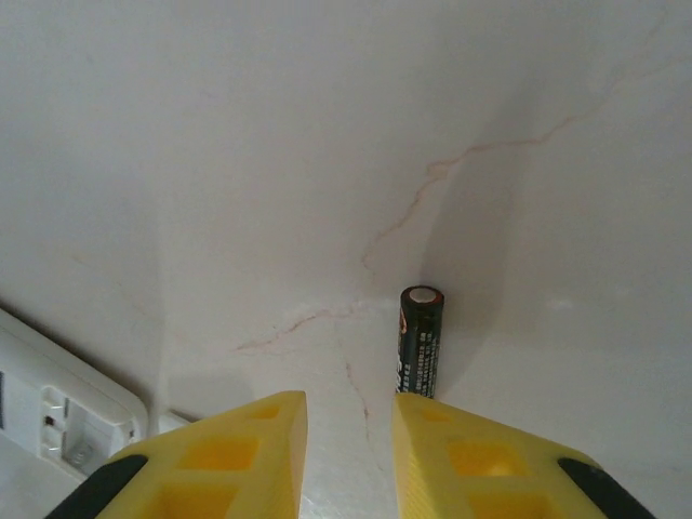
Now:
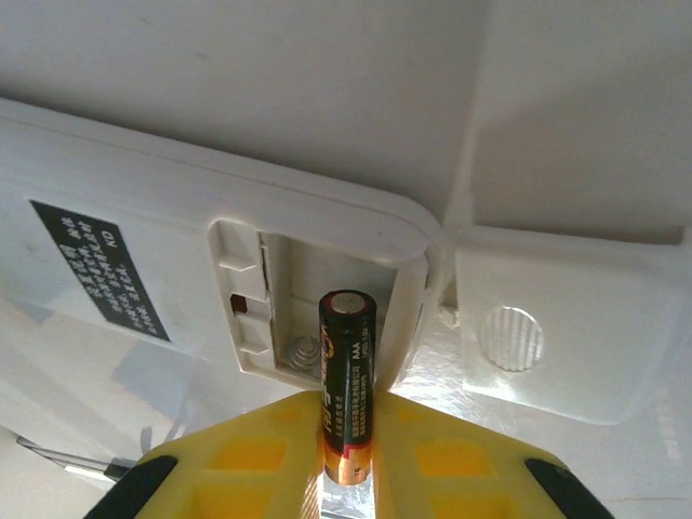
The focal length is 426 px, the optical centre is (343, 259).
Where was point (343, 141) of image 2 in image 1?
[117, 362]
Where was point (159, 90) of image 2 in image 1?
[48, 317]
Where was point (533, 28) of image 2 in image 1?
[174, 355]
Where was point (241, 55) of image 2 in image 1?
[84, 322]
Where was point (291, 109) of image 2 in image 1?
[99, 345]
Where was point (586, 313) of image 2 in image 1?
hidden
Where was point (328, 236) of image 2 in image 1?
[92, 403]
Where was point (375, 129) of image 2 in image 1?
[129, 363]
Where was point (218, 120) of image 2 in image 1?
[70, 337]
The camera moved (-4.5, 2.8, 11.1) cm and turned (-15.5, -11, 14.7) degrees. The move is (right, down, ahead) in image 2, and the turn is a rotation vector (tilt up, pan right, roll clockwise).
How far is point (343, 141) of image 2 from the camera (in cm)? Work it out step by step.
Same point in image 1: (117, 362)
Lens distortion: small
Without the rotation = (117, 362) rotated by (15.5, 11, -14.7) degrees = (235, 281)
Shift in y = 281 - 141 = 140 px
Pixels from centre = 281 - 259 = 22 px
Depth = (focal length × move down - pixels from centre × move ahead) / shift = (426 × 2.8 - 22 × 11.1) / 140 = (1192.8 - 244.2) / 140 = 948.6 / 140 = 6.8 cm
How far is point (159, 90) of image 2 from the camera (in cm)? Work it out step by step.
Same point in image 1: (48, 317)
Lens distortion: small
Without the rotation = (48, 317) rotated by (15.5, 11, -14.7) degrees = (167, 257)
Shift in y = 257 - 90 = 167 px
Pixels from centre = 257 - 259 = -2 px
Depth = (focal length × move down - pixels from centre × move ahead) / shift = (426 × 2.8 - (-2) × 11.1) / 167 = (1192.8 - (-22.2)) / 167 = 1215 / 167 = 7.3 cm
